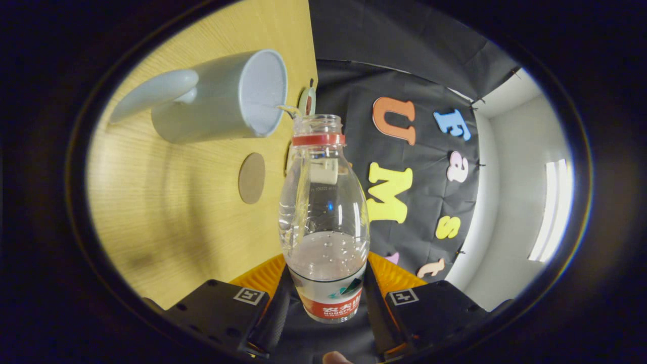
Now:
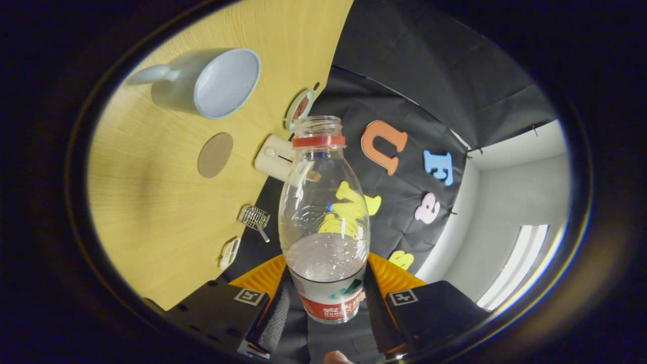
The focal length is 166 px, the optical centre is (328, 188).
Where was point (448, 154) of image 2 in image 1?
[456, 111]
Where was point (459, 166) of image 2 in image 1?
[470, 119]
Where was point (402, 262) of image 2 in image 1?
[450, 227]
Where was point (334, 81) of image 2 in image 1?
[325, 73]
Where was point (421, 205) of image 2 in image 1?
[450, 165]
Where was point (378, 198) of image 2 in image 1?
[408, 170]
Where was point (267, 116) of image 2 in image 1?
[282, 124]
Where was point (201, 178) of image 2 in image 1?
[248, 205]
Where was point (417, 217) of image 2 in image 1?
[451, 178]
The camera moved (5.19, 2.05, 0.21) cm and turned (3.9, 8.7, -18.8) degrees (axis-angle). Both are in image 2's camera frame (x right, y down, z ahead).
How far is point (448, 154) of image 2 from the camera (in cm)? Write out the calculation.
Same point in image 1: (456, 111)
Lens distortion: too large to triangulate
Depth by eye ≈ 109.1 cm
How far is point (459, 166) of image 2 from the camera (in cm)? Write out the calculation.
Same point in image 1: (470, 119)
Lens distortion: too large to triangulate
Depth by eye ≈ 114.1 cm
